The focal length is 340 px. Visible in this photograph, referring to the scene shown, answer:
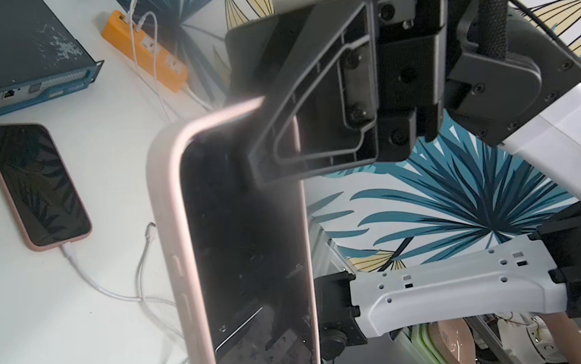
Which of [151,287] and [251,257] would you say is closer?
[251,257]

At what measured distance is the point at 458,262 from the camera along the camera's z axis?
42.2 cm

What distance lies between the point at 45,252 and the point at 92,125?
201mm

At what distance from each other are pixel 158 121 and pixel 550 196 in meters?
0.66

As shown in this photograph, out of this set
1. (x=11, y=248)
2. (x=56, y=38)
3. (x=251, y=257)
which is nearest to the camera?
(x=251, y=257)

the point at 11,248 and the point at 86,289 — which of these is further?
the point at 86,289

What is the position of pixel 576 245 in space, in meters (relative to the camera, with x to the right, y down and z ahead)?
(0.260, 0.059, 0.374)

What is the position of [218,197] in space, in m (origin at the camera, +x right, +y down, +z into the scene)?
(-0.022, 0.004, 0.098)

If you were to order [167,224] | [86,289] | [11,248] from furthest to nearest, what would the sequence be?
[86,289] > [11,248] > [167,224]

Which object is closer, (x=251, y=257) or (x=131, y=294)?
(x=251, y=257)

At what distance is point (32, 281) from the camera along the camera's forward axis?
0.29m

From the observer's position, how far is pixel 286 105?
0.12m

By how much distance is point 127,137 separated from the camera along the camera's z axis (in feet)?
1.61

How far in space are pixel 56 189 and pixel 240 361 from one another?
1.175ft

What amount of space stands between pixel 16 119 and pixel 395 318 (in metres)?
0.51

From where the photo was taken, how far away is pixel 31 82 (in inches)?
14.50

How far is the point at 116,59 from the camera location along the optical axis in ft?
1.85

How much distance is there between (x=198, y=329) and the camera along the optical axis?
9.4 cm

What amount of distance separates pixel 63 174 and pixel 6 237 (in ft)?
0.32

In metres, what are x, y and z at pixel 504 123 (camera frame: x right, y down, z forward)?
(0.133, -0.033, 0.258)

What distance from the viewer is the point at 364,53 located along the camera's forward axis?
14.0 centimetres

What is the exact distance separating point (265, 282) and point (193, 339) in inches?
1.43

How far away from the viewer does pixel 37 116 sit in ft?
1.29
